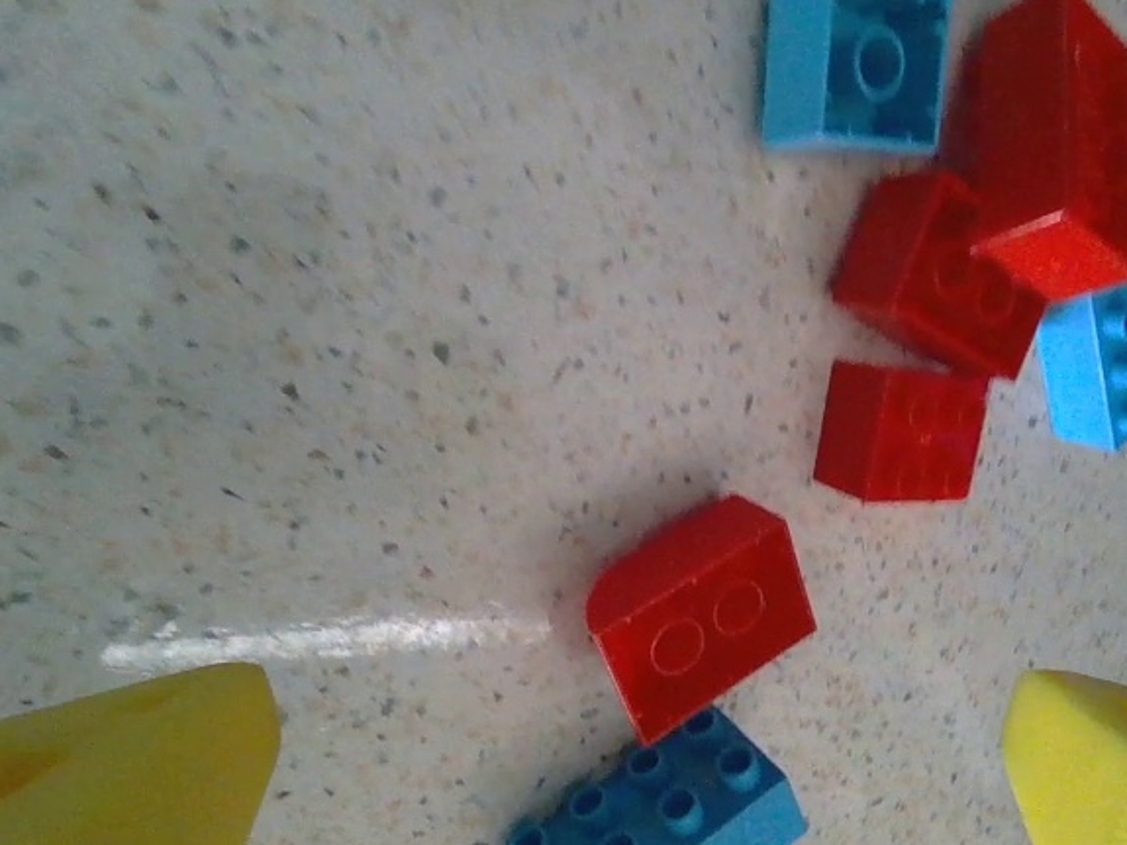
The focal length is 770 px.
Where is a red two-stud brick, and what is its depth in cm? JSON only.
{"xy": [702, 614], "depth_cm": 16.0}
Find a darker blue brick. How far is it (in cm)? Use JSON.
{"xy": [657, 832], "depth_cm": 16.7}
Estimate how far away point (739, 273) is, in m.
0.17
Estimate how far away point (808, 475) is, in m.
0.19
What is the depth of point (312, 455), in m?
0.14
